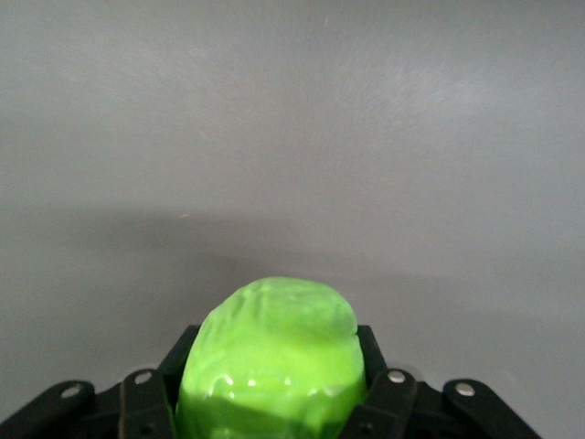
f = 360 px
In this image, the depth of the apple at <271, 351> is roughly 12.3 cm.
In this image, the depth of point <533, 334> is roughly 28.4 cm.
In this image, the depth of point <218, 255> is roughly 28.0 cm.
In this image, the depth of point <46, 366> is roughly 30.3 cm.
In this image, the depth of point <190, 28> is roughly 25.1 cm.
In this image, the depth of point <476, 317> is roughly 28.3 cm.
